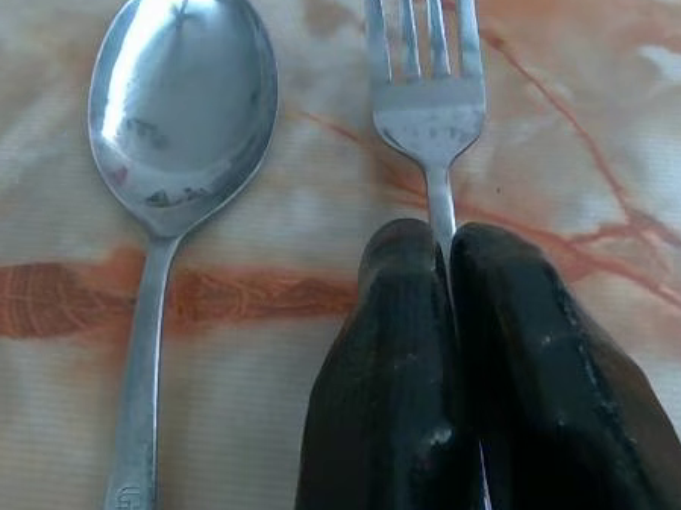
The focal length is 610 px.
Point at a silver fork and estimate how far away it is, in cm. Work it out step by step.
Position in the image: (428, 117)
Opposite edges: (372, 91), (482, 82)
Apparent size = √((482 - 372)² + (91 - 82)²) = 110 px
Real size ≈ 2.2 cm
Distance = focal length · real size / apparent size = 610 · 2.2 / 110 = 12.2 cm
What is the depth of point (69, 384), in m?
0.11
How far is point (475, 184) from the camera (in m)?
0.13
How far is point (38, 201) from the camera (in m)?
0.13
